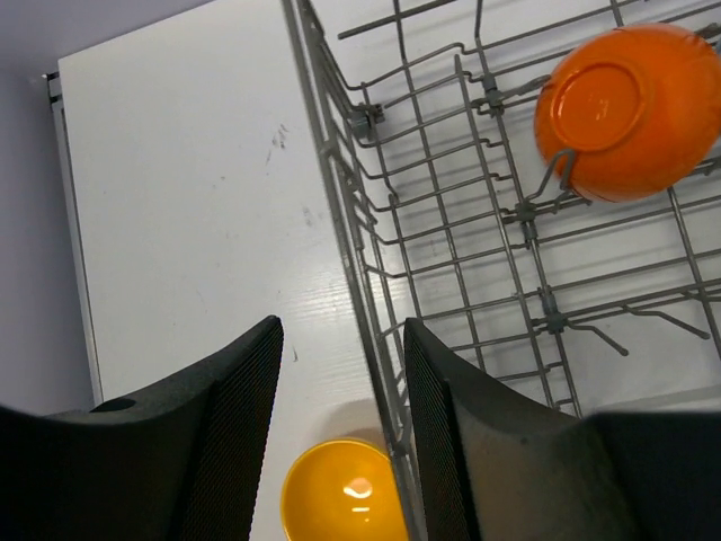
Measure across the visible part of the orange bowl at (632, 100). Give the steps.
True span ~ 10.7 cm
Edges: (628, 27), (628, 200)
Span in pixels = 200 - 27 = 173 px
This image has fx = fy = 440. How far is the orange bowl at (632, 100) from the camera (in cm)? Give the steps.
Depth = focal length * true span / span in pixels = 440 * 10.7 / 173 = 27.2 cm
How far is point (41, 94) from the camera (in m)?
0.512
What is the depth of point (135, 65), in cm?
47.8
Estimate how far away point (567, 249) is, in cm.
36.7
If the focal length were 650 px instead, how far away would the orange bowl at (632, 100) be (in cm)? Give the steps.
Depth = focal length * true span / span in pixels = 650 * 10.7 / 173 = 40.2 cm
